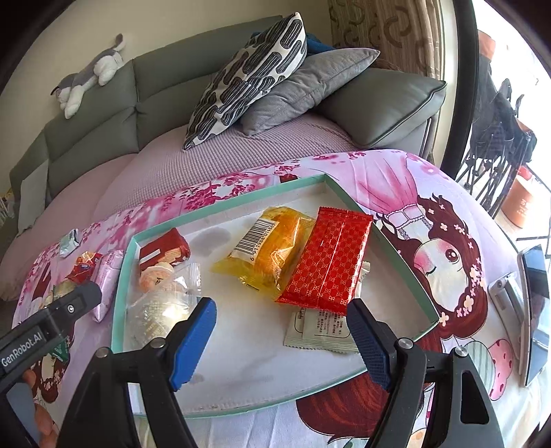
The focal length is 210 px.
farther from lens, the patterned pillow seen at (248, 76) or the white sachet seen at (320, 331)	the patterned pillow
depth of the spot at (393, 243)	22.0 centimeters
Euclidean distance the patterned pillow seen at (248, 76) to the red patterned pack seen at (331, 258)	41.5 centimeters
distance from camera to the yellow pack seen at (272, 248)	18.2 centimeters
